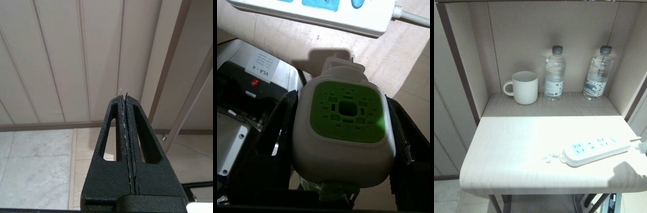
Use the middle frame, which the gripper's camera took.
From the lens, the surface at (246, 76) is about 75.3 cm away.
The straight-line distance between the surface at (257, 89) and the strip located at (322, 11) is 62.5 cm.
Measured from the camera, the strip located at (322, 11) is 19.7 cm away.
